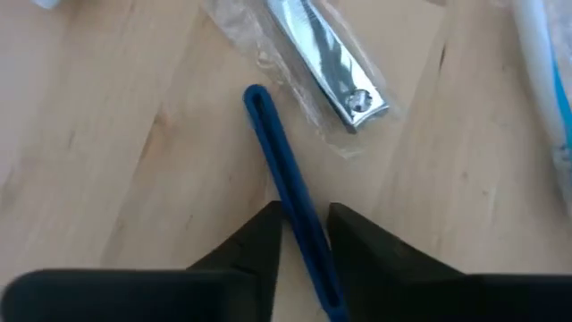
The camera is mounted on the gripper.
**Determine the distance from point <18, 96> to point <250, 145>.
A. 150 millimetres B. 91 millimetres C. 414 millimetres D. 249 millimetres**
B

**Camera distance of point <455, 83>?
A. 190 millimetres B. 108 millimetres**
B

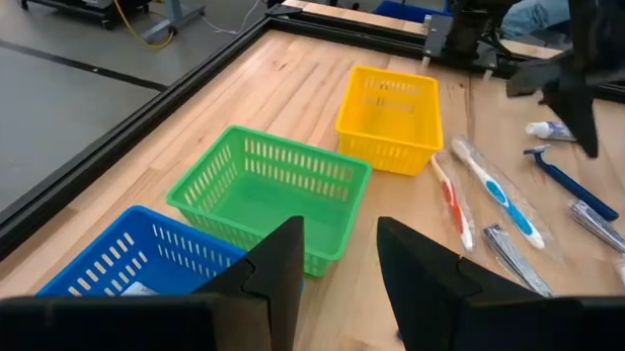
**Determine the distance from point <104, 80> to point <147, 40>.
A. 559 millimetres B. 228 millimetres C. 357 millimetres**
A

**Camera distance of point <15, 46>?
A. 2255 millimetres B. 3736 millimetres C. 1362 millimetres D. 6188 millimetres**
A

